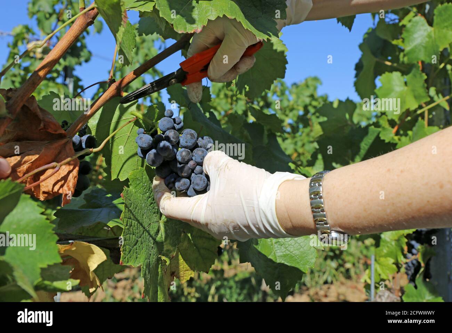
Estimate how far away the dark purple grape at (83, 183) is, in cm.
44.2
